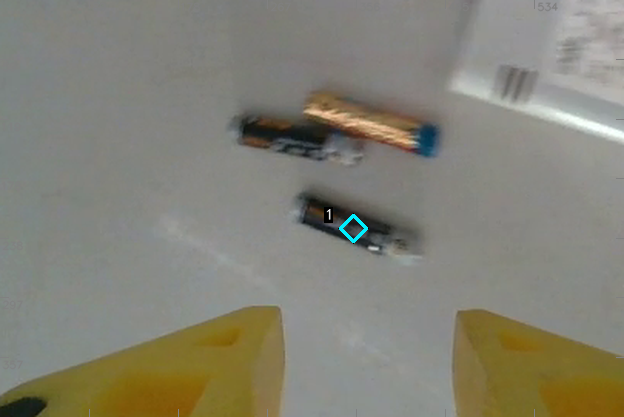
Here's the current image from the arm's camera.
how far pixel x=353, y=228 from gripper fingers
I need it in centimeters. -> about 9.7 cm
